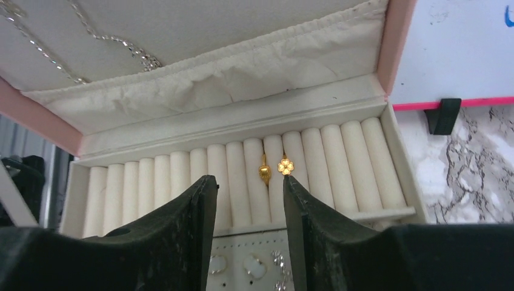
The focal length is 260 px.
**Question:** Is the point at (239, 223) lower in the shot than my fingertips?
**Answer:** yes

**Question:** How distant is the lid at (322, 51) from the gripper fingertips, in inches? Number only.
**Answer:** 3.2

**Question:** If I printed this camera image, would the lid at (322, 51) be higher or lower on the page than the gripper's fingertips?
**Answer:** higher

